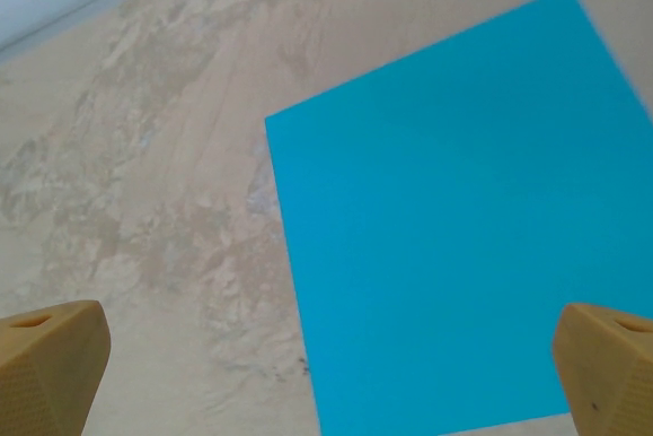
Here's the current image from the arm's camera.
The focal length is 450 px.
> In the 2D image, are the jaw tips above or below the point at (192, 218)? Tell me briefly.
In the 2D image, the jaw tips are below the point at (192, 218).
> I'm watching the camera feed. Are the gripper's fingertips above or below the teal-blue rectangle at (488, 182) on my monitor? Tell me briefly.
In the camera image, the gripper's fingertips are below the teal-blue rectangle at (488, 182).
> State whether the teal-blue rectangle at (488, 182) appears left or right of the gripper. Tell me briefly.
Confirmed: right.
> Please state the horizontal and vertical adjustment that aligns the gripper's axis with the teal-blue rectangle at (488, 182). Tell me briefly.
Shift 0.08 m right and 0.04 m down.
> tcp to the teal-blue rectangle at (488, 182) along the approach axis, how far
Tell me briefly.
I'd say 0.13 m.
